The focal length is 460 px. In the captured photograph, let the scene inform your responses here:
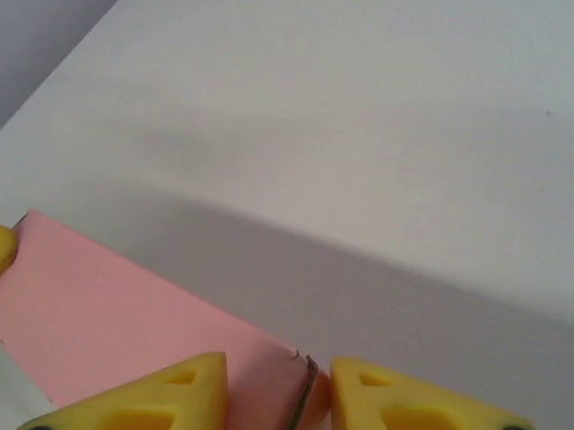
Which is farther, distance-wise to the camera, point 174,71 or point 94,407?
point 174,71

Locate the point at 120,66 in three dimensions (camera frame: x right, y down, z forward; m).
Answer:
(-0.172, -0.155, 0.465)

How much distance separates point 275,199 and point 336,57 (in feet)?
0.371

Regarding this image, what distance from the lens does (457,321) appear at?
17.6cm

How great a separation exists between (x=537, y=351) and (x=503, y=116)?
0.365 ft

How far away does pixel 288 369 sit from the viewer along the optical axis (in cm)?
9.3

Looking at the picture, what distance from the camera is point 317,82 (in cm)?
29.5

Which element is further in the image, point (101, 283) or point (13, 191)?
point (13, 191)

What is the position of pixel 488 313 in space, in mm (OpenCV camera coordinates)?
(75, 37, 173)

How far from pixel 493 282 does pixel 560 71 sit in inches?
4.41

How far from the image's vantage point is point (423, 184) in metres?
0.216

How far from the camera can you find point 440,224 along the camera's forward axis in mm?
201

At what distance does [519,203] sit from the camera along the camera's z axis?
18.9 centimetres

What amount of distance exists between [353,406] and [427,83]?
0.215 m

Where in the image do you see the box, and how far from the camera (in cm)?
(116, 296), 13.4 cm

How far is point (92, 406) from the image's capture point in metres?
0.071

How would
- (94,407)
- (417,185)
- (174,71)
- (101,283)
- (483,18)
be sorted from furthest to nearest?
1. (174,71)
2. (483,18)
3. (417,185)
4. (101,283)
5. (94,407)

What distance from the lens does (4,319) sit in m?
0.150
